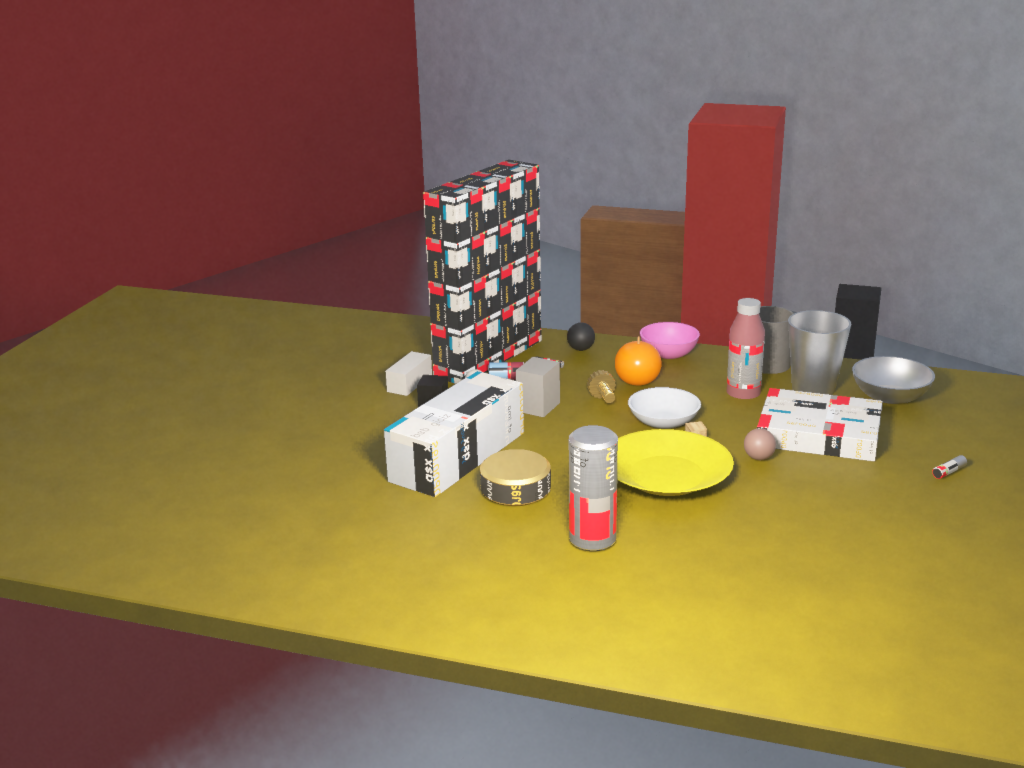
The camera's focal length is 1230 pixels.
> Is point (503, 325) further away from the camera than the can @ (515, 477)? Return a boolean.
true
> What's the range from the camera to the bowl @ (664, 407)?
Depth: 1.67 metres.
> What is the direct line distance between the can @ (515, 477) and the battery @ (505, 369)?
I get 0.34 metres.
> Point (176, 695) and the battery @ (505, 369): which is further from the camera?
Point (176, 695), by depth.
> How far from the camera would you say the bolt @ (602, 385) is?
That's 1.69 metres.
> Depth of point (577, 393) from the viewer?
Looks like 1.73 metres.
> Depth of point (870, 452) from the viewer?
Maybe 1.53 metres.
